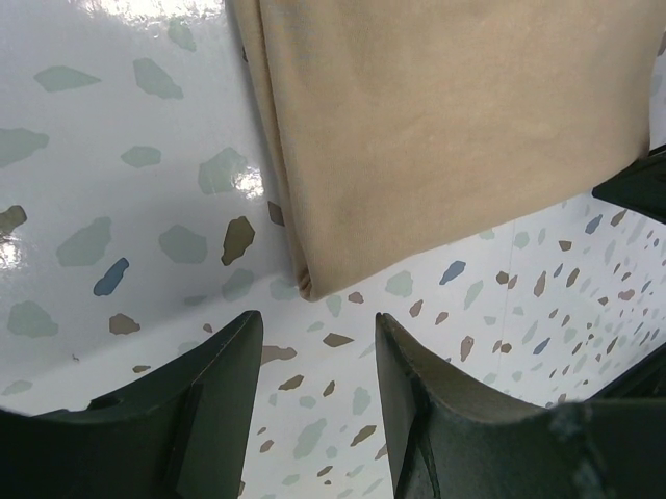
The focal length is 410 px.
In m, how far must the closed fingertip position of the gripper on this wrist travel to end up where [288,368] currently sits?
0.062

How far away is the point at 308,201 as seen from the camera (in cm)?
14.9

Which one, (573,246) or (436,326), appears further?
(573,246)

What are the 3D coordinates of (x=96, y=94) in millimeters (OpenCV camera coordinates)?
(-73, -48, 120)

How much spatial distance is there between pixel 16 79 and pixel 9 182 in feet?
0.095

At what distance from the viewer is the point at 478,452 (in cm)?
5.0

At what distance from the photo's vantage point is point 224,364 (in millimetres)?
96

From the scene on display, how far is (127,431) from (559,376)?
393 mm

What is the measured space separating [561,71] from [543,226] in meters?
0.101

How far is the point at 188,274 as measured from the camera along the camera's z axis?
0.156m

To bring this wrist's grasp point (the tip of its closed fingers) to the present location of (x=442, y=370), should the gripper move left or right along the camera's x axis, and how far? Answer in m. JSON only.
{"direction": "right", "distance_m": 0.031}

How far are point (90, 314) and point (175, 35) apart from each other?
3.88 inches

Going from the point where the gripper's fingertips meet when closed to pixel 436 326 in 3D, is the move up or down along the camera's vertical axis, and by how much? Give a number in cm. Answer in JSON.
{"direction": "down", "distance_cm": 2.0}

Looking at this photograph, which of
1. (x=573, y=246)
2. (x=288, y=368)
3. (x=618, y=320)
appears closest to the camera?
(x=288, y=368)

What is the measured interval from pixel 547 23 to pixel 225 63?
0.144 meters

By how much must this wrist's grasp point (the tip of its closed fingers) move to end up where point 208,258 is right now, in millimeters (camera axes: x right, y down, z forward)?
(-43, -22, 9)

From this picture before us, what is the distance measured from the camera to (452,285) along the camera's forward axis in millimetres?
237

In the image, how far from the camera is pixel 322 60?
13.6 cm

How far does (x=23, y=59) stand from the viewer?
0.109 metres

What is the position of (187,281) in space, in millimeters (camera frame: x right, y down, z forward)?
(-59, 11, 156)

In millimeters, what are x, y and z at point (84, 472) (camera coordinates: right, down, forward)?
(-31, 27, 48)

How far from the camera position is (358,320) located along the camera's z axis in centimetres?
21.0

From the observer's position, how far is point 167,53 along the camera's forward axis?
0.125 m

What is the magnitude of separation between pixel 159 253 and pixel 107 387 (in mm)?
59

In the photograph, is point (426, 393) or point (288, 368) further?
point (288, 368)

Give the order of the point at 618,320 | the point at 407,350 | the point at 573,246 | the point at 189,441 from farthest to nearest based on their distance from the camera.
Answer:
the point at 618,320, the point at 573,246, the point at 407,350, the point at 189,441

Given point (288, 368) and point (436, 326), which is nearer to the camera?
point (288, 368)
